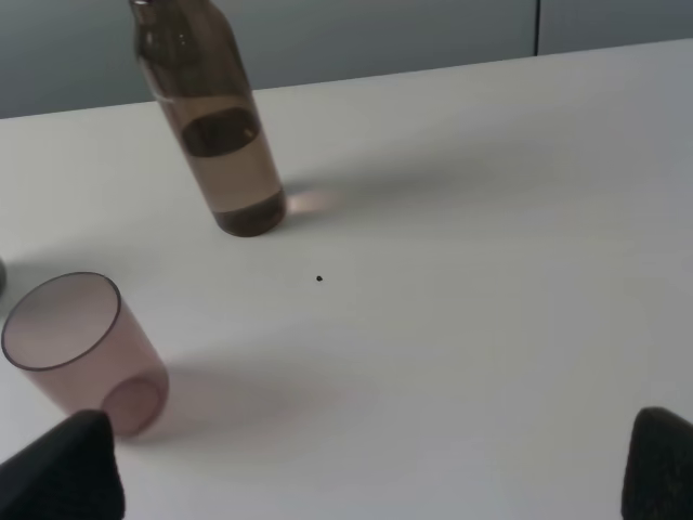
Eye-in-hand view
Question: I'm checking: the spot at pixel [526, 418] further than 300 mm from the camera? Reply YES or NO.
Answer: YES

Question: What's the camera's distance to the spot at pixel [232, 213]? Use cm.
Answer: The spot at pixel [232, 213] sits about 52.4 cm away.

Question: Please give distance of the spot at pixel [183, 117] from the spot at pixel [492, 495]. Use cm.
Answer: I get 31.2 cm.

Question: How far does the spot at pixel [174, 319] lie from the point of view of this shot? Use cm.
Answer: Estimated at 48.9 cm.

